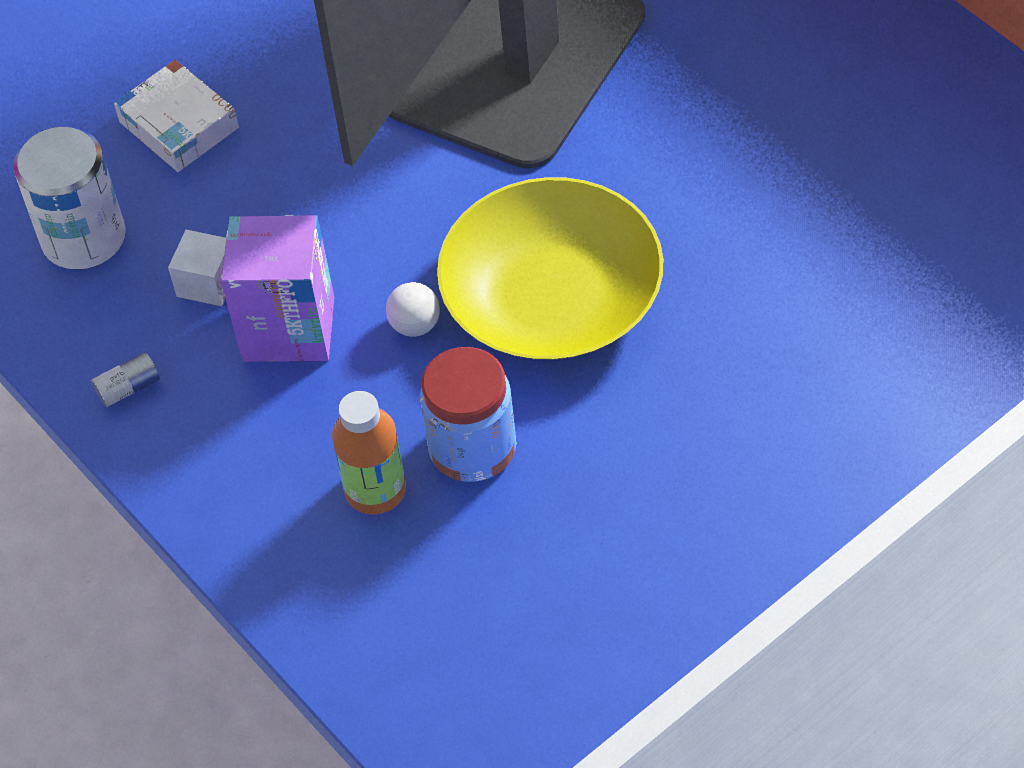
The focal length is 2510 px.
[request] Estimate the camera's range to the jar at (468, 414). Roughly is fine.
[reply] 1.9m
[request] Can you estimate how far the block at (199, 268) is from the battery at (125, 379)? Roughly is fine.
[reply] 0.1m
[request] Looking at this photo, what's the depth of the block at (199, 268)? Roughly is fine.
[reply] 2.1m
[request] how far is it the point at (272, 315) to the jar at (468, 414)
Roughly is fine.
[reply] 0.2m
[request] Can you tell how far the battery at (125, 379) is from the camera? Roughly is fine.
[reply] 2.1m
